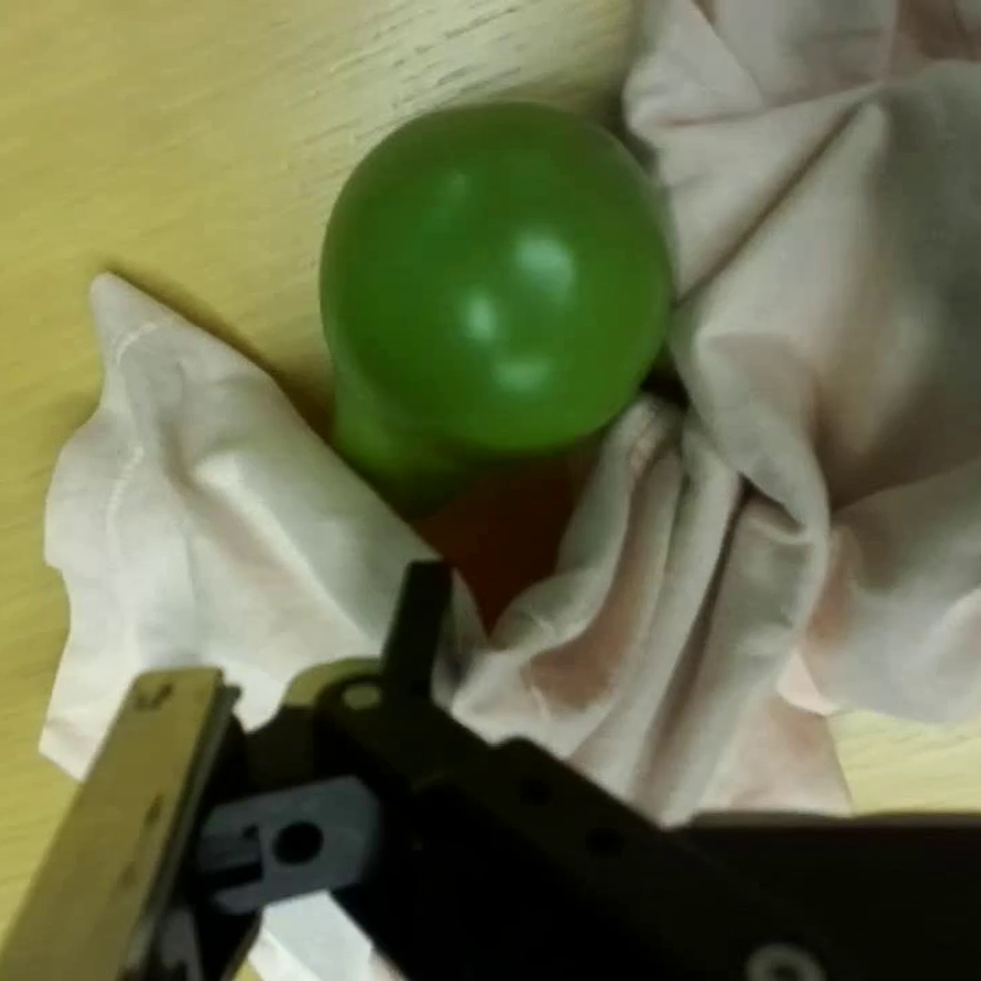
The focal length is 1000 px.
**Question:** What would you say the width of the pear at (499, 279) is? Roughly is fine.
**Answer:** 0.06 m

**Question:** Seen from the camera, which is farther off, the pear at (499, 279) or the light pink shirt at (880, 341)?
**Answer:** the light pink shirt

